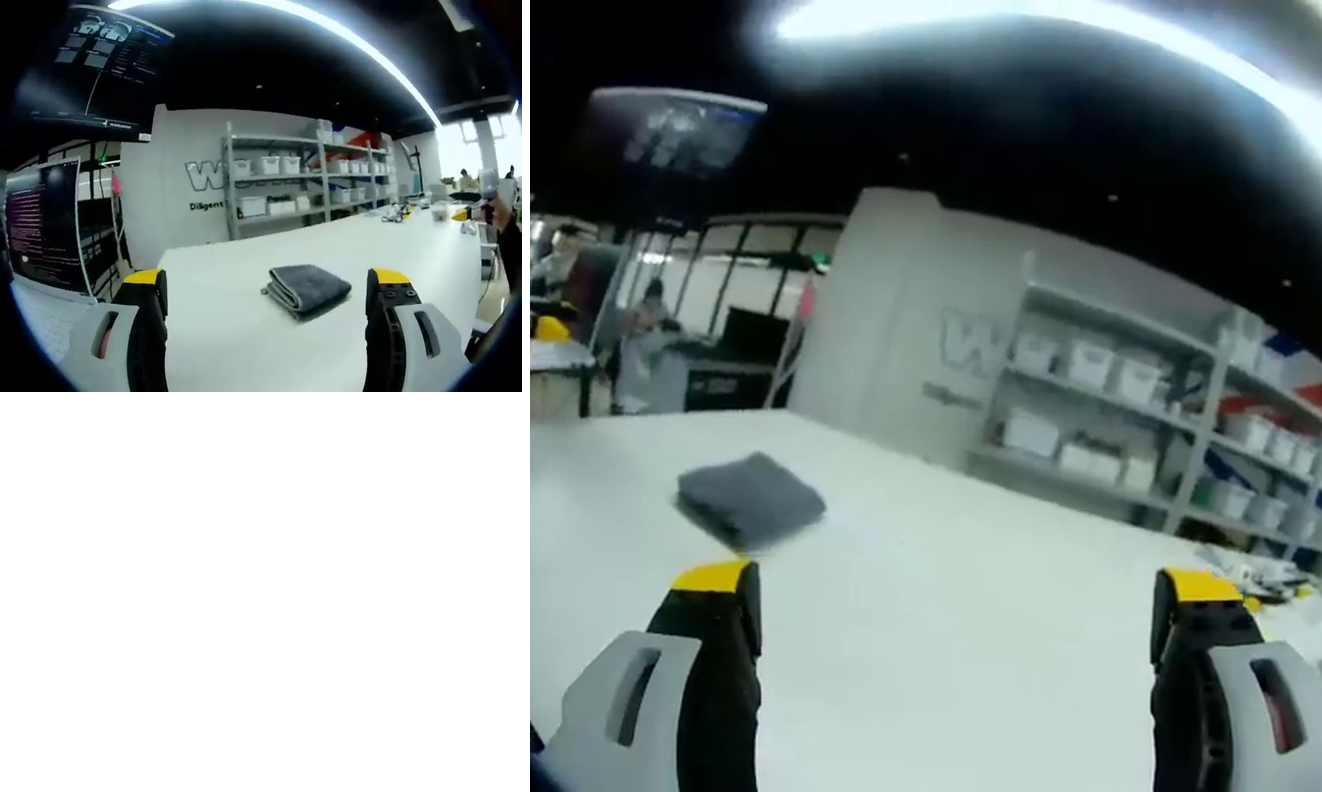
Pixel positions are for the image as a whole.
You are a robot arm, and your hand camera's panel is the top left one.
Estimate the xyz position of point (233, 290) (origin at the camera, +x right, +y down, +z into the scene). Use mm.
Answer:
(-93, 293, 468)

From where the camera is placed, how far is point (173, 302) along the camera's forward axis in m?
0.384

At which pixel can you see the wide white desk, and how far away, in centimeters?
(228,326), 30.3 centimeters

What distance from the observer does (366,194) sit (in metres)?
3.448

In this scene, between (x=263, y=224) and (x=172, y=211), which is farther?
(x=263, y=224)

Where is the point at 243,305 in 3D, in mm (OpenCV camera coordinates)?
(-55, 291, 392)

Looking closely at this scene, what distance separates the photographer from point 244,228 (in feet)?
9.141

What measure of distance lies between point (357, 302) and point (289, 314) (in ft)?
0.578

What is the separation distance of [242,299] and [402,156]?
6324mm

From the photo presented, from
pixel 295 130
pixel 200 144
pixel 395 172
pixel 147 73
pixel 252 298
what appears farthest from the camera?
pixel 395 172

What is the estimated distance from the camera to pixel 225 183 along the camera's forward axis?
2718 millimetres

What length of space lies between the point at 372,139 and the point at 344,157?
69.14 inches

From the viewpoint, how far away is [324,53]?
64.02 inches

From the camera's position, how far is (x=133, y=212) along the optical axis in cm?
205.4

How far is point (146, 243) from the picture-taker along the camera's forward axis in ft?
6.974

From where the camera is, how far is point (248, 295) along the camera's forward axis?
1.455 feet

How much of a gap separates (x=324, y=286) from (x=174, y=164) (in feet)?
8.742

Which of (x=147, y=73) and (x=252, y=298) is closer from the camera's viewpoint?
(x=147, y=73)

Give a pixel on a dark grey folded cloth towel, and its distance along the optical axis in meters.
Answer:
(307, 287), 0.361 meters
